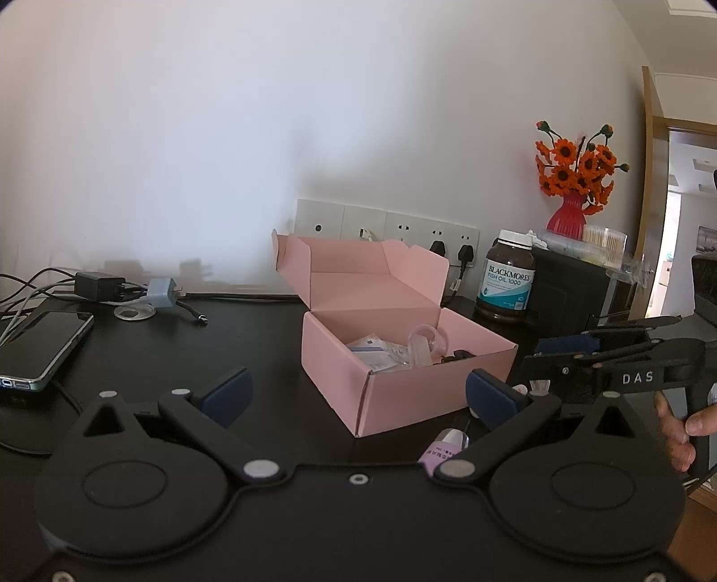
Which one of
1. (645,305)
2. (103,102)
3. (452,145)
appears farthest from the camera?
(645,305)

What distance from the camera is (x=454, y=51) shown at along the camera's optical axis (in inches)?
22.45

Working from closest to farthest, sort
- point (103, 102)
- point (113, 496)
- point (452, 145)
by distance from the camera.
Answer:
point (113, 496) → point (103, 102) → point (452, 145)

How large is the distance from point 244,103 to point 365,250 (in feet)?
1.001

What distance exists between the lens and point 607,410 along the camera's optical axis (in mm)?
68

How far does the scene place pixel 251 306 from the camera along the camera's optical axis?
46.5 cm

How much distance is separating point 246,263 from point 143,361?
0.923 feet

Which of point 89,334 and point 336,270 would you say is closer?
point 89,334

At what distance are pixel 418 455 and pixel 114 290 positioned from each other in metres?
0.414

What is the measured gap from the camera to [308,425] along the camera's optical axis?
23.8cm

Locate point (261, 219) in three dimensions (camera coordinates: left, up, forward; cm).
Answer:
(15.6, 11.7, 51.4)

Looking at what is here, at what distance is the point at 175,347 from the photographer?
30.5 centimetres

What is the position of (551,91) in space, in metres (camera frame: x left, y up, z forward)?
(-0.562, 0.586, 0.729)

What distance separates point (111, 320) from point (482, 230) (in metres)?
0.740

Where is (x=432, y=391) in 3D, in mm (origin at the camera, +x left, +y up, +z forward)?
(-58, -78, 251)

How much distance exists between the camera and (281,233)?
53.6 cm

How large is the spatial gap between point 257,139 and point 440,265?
33.9 cm

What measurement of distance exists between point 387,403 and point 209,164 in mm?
433

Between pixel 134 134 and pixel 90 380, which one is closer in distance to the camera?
pixel 90 380

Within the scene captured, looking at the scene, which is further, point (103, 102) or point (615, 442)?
point (103, 102)

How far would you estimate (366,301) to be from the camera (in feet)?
1.190

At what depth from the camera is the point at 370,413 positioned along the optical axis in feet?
0.740

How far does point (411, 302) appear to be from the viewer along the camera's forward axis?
0.386 metres
